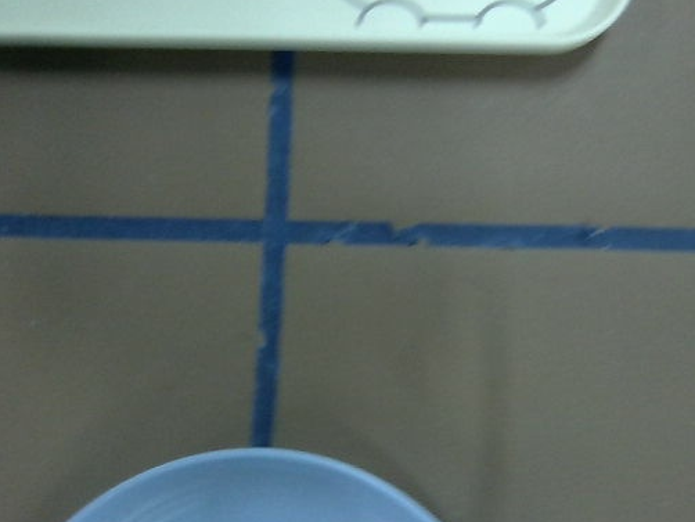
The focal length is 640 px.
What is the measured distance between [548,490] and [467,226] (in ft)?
0.391

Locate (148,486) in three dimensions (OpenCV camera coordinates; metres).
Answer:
(-0.082, 0.093, 0.264)

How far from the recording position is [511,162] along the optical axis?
0.280 m

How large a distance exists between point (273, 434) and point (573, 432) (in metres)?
0.128

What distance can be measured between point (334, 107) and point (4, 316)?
170 mm

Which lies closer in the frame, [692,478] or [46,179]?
[692,478]

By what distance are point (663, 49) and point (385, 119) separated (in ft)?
0.424

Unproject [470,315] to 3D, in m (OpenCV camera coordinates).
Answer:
(0.053, 0.023, 0.275)

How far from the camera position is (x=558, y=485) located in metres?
0.267

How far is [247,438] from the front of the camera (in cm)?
27.3

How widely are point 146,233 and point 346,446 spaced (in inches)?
5.00

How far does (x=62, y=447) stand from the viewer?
280mm

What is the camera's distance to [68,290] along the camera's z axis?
284 mm

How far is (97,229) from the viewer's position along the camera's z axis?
0.940 feet

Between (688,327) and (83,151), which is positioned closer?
(688,327)

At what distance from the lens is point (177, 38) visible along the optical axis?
0.294m

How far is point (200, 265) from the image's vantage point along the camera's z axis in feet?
0.925

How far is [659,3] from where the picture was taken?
0.287m

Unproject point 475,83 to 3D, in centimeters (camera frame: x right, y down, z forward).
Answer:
(5.7, -7.9, 28.8)

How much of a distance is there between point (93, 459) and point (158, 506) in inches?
1.47
